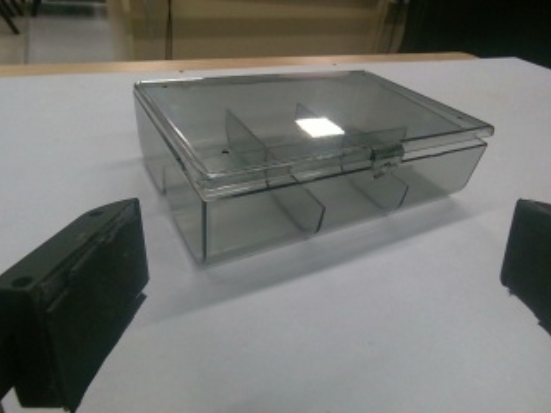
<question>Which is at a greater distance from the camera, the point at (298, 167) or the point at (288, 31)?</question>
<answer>The point at (288, 31)</answer>
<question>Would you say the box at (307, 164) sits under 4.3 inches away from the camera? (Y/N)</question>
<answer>N</answer>
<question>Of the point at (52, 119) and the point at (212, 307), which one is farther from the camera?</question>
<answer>The point at (52, 119)</answer>
